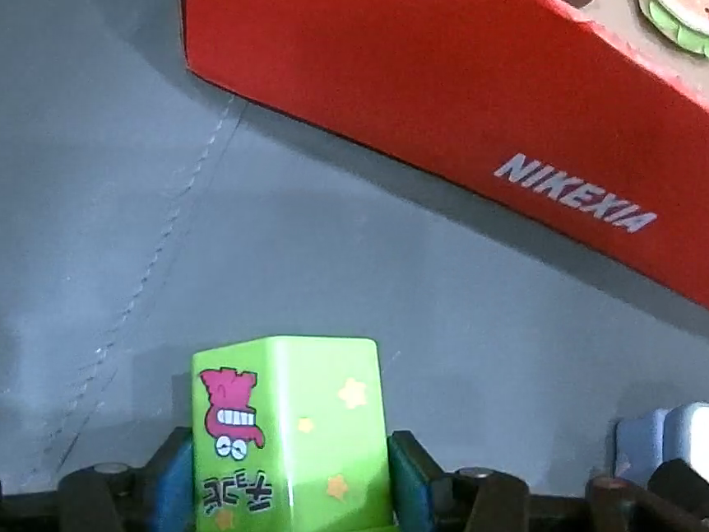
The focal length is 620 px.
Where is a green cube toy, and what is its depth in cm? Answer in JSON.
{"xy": [290, 455], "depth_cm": 12.4}
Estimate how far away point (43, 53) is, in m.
0.207
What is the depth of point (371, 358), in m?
0.147
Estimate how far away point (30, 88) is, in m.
0.203
